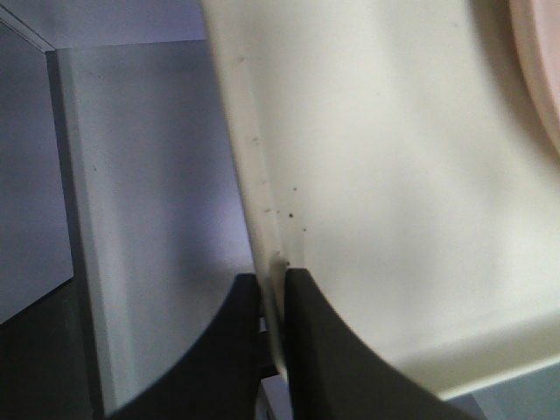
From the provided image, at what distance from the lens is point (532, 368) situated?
0.481 feet

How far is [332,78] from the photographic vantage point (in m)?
0.136

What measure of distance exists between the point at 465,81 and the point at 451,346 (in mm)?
88

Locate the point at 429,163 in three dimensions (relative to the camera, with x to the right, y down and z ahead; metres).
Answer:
(0.053, -0.009, 0.143)

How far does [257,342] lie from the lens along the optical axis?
8.1 cm

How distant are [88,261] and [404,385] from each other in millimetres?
1031

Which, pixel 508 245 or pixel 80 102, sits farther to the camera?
pixel 80 102

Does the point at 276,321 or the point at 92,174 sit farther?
the point at 92,174

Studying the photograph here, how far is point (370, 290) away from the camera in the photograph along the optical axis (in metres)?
0.146

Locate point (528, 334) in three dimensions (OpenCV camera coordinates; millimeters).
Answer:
(89, 49, 148)

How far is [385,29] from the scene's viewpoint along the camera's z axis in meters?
0.136

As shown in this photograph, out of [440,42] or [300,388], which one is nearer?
[300,388]

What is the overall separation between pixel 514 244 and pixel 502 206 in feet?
0.043

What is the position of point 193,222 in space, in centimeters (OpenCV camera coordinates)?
(-17.2, 7.1, 100.1)

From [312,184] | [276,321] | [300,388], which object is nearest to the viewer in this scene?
[300,388]

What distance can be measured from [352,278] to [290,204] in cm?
3.3

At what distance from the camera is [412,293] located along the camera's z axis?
0.146 metres

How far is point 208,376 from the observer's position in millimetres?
70

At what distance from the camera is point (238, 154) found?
13.3cm

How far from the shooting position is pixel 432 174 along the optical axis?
143 millimetres

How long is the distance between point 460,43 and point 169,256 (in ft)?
3.074

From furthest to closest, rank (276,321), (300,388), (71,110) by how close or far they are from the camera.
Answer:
(71,110) > (276,321) > (300,388)

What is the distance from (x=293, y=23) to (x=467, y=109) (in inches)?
2.49
